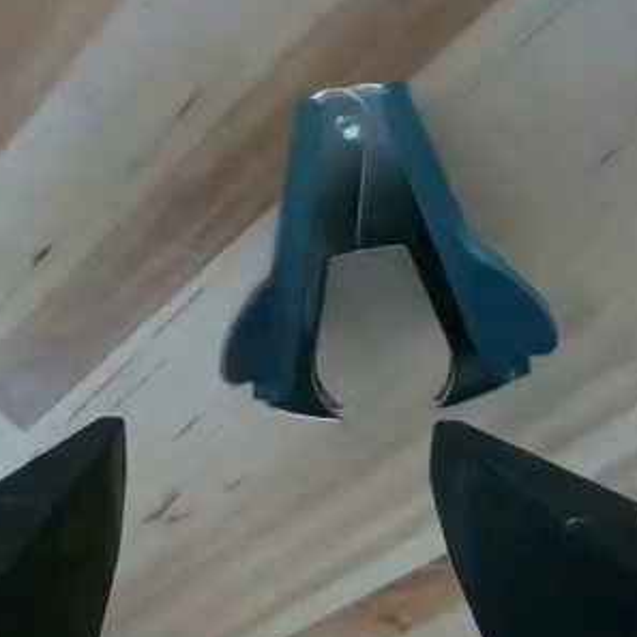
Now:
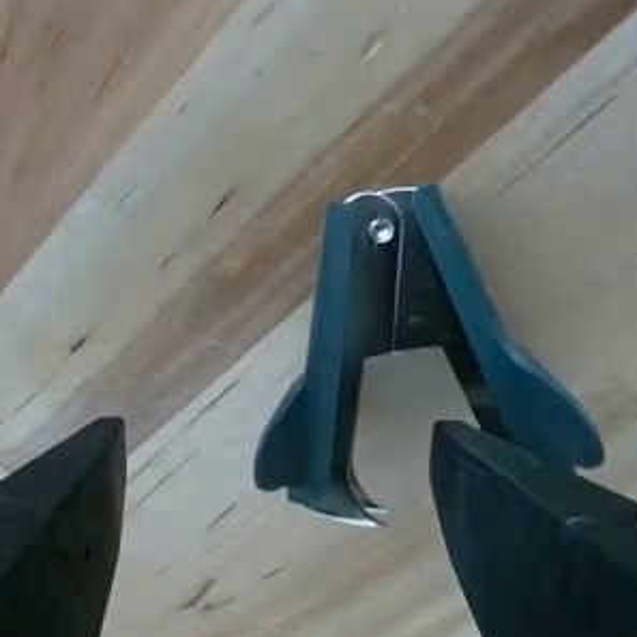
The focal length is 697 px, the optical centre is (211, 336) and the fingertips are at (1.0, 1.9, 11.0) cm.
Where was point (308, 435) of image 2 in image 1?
[273, 337]
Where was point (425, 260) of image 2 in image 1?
[391, 158]
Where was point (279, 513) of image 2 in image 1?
[244, 422]
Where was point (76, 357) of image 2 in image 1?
[40, 267]
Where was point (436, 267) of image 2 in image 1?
[401, 165]
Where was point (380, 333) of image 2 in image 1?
[345, 232]
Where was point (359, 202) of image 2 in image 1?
[327, 98]
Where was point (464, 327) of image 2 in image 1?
[427, 225]
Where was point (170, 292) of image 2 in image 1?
[136, 200]
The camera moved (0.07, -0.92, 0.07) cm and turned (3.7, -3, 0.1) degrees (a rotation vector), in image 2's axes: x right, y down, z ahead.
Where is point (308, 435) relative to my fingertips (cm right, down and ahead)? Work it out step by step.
Match in image 1: (273, 337)
Lens distortion: small
Corrected for the turn = (273, 337) rotated by (-3.7, 3, -0.1) degrees = (310, 382)
Disparity in y = 382 - 435 = -53 px
Pixels from centre = 382 - 336 = 46 px
Depth = (focal length · move down - pixels from centre · move ahead) / disparity = (697 · (-0.92) - 46 · 0.07) / (-53) = (-641.24 - 3.22) / (-53) = -644.46 / (-53) = 12.2 cm
Right of the camera = (x - centre x) · depth / focal length = (308 - 211) · 12.2 / 697 = 1.7 cm
Down from the camera = (y - centre y) · depth / focal length = (435 - 336) · 12.2 / 697 = 1.7 cm
From the fingertips = (right, down, depth) - fingertips = (1.7, 1.7, 12.2) - (1.0, 1.9, 11.0) = (0.7, -0.2, 1.2) cm
Between the fingers? maybe
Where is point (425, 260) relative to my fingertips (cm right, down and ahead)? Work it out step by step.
Match in image 1: (391, 158)
Lens distortion: small
Corrected for the turn = (391, 158) rotated by (-3.7, 3, -0.1) degrees = (427, 203)
Disparity in y = 203 - 260 = -57 px
Pixels from centre = 203 - 336 = -133 px
Depth = (focal length · move down - pixels from centre · move ahead) / disparity = (697 · (-0.92) - (-133) · 0.07) / (-57) = (-641.24 - (-9.31)) / (-57) = -631.93 / (-57) = 11.1 cm
Right of the camera = (x - centre x) · depth / focal length = (425 - 211) · 11.1 / 697 = 3.4 cm
Down from the camera = (y - centre y) · depth / focal length = (260 - 336) · 11.1 / 697 = -1.2 cm
From the fingertips = (right, down, depth) - fingertips = (3.4, -1.2, 11.1) - (1.0, 1.9, 11.0) = (2.4, -3.1, 0.1) cm
Between the fingers? no
